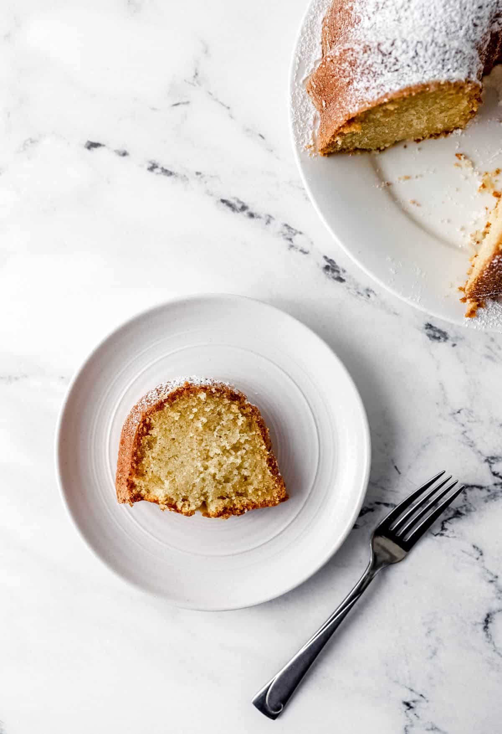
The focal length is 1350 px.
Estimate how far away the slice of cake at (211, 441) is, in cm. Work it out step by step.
Edge pixels: (115, 485), (285, 485)
Actual size ≈ 10.0 cm
Size in the image = 285 - 115 = 170 px
Depth = focal length · actual size / size in the image = 1350 · 10.0 / 170 = 79.4 cm
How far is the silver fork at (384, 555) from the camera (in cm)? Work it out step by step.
Edge pixels: (446, 475), (255, 708)
Actual size ≈ 18.2 cm
Size in the image = √((446 - 255)² + (708 - 475)²) = 301 px
Depth = focal length · actual size / size in the image = 1350 · 18.2 / 301 = 81.6 cm
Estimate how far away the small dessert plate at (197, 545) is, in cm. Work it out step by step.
Edge pixels: (57, 453), (371, 453)
Actual size ≈ 18.7 cm
Size in the image = 371 - 57 = 314 px
Depth = focal length · actual size / size in the image = 1350 · 18.7 / 314 = 80.4 cm
